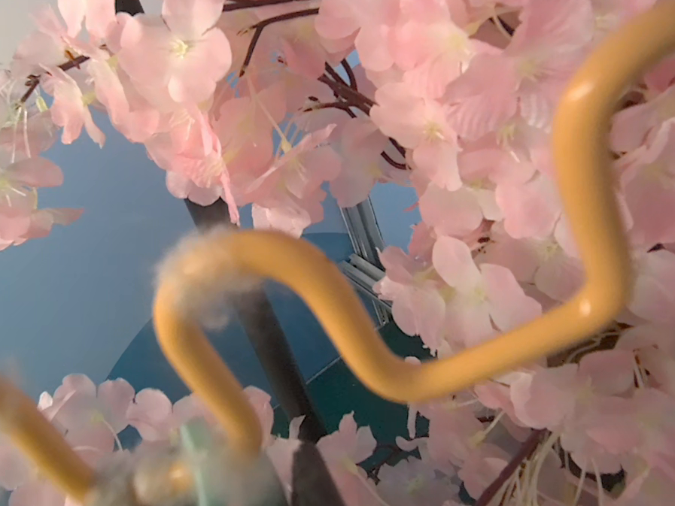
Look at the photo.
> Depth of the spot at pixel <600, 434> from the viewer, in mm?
Roughly 207 mm.
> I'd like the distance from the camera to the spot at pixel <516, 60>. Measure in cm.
The depth is 16.2 cm.
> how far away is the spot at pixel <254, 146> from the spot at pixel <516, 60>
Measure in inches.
Around 3.5 in, point to point.
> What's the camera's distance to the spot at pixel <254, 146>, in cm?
It's roughly 19.0 cm from the lens.
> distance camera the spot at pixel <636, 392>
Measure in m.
Its depth is about 0.210 m.
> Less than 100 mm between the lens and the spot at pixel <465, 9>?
No.
